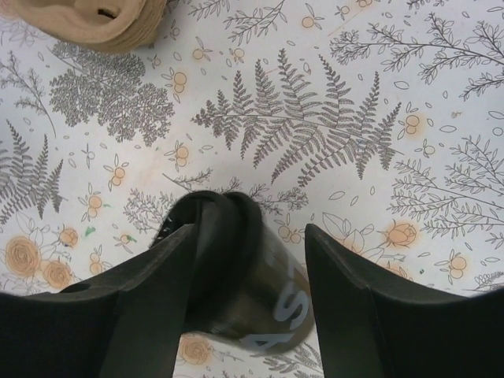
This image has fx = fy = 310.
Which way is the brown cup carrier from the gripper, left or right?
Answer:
The answer is left.
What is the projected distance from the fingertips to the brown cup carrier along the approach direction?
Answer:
119 mm from the fingertips.
